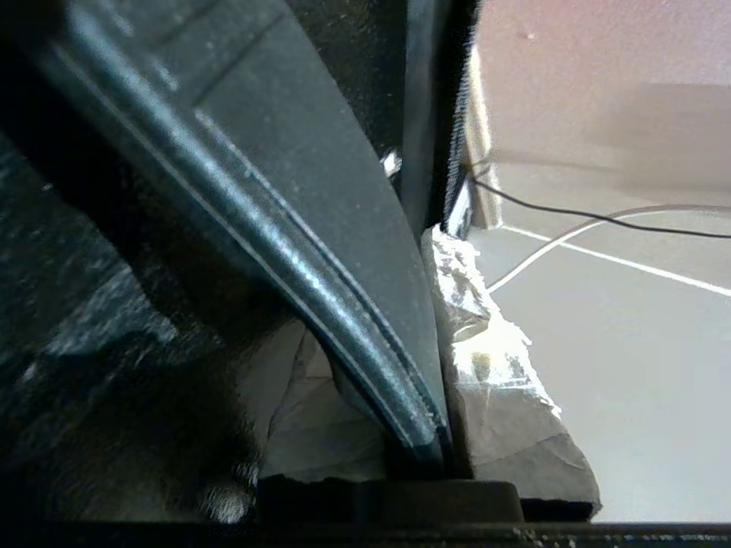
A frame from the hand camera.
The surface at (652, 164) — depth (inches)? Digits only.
18.2

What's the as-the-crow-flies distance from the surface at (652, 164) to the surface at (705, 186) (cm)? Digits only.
5.2

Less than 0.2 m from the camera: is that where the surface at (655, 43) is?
No.

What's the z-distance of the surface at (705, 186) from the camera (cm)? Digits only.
46.0

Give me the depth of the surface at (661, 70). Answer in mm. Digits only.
354

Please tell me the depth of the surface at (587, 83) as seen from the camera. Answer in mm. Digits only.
407

